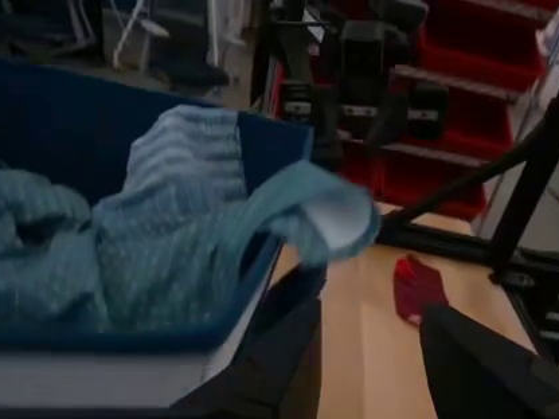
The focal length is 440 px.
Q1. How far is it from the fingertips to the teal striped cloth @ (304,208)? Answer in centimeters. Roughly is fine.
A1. 10 centimeters

